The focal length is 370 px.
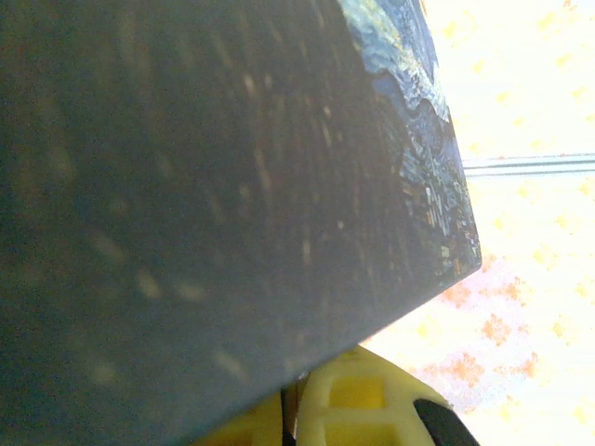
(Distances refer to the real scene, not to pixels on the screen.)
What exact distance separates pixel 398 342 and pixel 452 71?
0.487 meters

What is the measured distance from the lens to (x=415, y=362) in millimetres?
682

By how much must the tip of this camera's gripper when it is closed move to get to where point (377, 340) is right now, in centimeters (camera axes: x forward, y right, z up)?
(61.1, 16.3, -19.1)

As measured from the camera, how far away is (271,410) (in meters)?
0.060

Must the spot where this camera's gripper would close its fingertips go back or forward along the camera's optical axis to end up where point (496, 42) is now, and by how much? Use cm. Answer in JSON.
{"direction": "forward", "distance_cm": 42.5}

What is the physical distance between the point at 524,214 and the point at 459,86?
338 millimetres

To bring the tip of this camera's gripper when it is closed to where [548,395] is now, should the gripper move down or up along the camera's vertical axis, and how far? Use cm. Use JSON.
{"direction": "down", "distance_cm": 26.8}

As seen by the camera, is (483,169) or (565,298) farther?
(483,169)

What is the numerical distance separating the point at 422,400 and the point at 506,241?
31.63 inches

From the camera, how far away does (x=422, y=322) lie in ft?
2.323

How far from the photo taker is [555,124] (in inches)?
26.77

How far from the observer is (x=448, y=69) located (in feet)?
1.853

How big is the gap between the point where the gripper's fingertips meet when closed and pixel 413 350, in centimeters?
67.1

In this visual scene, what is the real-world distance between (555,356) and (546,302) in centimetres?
9.8

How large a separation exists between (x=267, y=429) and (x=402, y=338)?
0.706 meters

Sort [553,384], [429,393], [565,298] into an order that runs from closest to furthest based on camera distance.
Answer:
[429,393], [553,384], [565,298]

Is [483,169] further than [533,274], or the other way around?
[483,169]

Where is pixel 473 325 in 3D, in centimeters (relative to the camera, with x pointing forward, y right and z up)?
(69.6, 34.6, -19.5)

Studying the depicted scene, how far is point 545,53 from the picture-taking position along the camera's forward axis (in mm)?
534

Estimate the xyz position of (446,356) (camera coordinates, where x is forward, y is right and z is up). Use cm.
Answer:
(68.1, 28.8, -24.8)

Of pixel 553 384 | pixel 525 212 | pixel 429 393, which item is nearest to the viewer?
pixel 429 393

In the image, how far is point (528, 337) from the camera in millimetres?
677

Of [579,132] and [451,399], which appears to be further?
[579,132]

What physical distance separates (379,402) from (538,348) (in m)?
0.771

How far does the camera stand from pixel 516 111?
65.0cm

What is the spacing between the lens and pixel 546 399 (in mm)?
638

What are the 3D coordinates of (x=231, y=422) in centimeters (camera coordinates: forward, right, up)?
(5.8, -1.0, -3.2)
